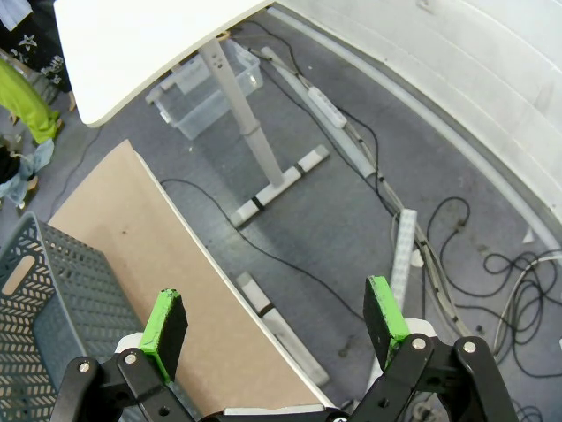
<question>The white table seen at (131, 42) — depth? Round it.</question>
<answer>About 56 cm</answer>
<question>So how far away from us is the spot at (444, 249) in this picture? Round it.</question>
<answer>About 113 cm</answer>
<question>Quick one: the spot at (76, 53) nearer the lens than the spot at (43, 337)?</question>
<answer>Nope</answer>
<question>Tell me if the spot at (225, 263) is farther away than the spot at (426, 349).</question>
<answer>Yep</answer>
